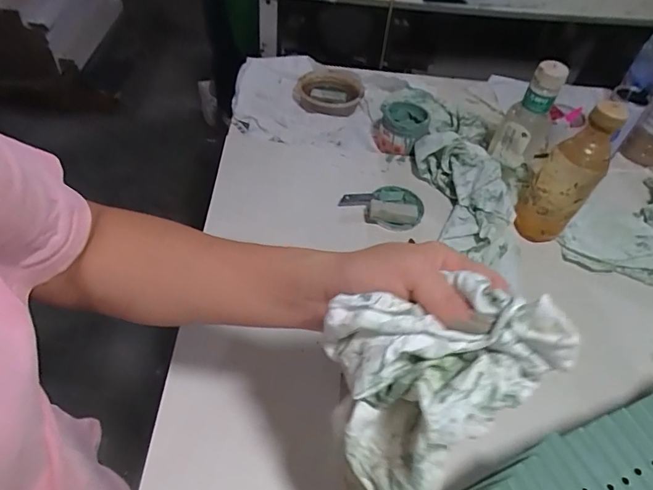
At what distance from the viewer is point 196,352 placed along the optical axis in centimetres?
50.9

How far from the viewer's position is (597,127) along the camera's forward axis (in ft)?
1.813

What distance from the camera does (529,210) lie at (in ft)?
2.136

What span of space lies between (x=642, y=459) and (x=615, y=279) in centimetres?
37.4

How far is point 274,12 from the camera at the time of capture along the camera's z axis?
1.305m

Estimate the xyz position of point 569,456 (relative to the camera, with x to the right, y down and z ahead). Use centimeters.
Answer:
(18.3, 15.9, 33.9)

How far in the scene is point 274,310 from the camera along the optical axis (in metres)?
0.314

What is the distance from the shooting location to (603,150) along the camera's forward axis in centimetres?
56.7

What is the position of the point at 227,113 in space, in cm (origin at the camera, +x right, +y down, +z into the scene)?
(-51.0, -67.9, 232.2)

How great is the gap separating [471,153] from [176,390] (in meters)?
0.534

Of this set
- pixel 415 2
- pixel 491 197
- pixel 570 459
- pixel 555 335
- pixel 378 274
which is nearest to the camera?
pixel 555 335

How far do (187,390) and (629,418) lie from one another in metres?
0.409

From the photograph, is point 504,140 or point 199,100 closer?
point 504,140

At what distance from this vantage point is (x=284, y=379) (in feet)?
1.717

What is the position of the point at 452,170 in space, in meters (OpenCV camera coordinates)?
(0.201, -0.120, 0.723)

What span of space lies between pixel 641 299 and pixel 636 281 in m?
0.027

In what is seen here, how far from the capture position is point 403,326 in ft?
0.809

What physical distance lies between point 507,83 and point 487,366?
106.3 cm

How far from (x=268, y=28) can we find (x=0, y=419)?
1349mm

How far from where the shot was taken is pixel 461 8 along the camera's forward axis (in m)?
1.686

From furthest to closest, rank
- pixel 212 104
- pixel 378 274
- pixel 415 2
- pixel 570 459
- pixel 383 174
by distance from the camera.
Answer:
pixel 212 104
pixel 415 2
pixel 383 174
pixel 570 459
pixel 378 274

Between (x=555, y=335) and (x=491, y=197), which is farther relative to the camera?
(x=491, y=197)

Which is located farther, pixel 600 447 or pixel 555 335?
pixel 600 447
